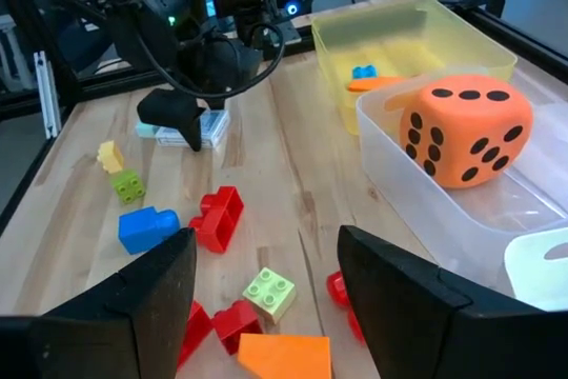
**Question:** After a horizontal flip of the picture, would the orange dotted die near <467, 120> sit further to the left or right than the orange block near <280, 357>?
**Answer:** left

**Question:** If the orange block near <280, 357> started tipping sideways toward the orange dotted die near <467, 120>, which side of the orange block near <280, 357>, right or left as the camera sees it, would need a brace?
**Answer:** right

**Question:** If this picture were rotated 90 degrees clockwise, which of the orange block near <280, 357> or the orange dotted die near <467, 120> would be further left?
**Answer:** the orange block

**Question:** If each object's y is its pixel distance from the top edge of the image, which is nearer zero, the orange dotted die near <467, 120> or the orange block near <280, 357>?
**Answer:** the orange dotted die

